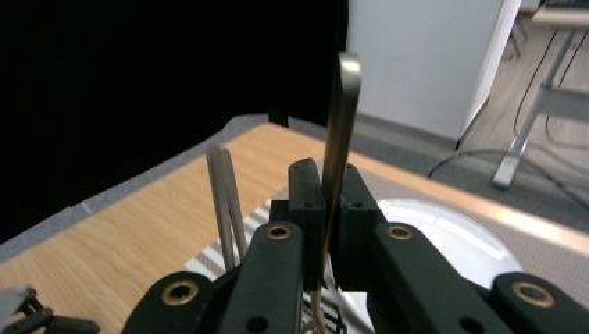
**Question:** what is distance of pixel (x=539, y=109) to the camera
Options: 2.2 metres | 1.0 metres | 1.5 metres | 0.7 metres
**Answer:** 1.5 metres

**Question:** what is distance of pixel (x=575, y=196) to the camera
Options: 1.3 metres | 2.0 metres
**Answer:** 1.3 metres

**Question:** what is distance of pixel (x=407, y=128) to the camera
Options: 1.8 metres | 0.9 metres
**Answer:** 1.8 metres

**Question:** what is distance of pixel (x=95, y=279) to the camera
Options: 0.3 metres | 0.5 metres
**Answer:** 0.3 metres

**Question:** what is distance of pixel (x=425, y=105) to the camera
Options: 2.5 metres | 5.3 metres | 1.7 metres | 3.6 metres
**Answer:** 1.7 metres

